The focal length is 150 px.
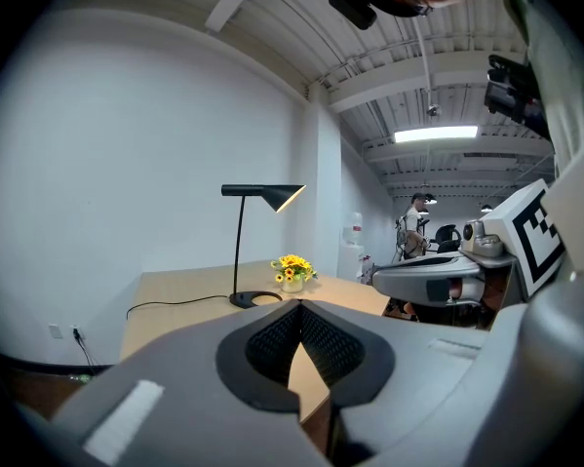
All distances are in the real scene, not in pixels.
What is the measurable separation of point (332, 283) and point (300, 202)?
3.057 feet

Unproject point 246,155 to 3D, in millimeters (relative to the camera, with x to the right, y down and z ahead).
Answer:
(-372, -623, 1069)

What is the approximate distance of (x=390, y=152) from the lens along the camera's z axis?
8.661ft

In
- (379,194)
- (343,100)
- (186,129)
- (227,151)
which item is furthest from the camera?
(379,194)

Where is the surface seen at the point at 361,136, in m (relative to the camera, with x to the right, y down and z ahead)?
(1.476, -2.094, 2.600)

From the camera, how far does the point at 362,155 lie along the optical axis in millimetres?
2788

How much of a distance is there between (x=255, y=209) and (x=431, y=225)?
5.739 m

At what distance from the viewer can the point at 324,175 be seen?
1438 mm

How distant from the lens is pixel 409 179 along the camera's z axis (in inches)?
148.21

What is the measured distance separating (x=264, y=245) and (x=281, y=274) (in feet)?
2.229

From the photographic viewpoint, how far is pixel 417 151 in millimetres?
2254

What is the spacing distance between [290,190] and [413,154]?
355.5 cm

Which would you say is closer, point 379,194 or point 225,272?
point 225,272

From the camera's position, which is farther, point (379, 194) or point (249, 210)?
point (379, 194)

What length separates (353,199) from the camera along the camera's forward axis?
104.37 inches

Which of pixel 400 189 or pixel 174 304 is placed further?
pixel 400 189

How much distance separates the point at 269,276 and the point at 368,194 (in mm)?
3366

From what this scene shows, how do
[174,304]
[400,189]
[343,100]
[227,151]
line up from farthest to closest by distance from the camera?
[400,189] > [343,100] > [227,151] > [174,304]

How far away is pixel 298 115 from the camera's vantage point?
1433 millimetres

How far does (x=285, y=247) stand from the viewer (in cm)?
146.1

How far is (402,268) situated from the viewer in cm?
12.0

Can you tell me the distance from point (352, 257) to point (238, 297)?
168.9 cm

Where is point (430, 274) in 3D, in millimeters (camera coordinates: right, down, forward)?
(109, 34, 88)
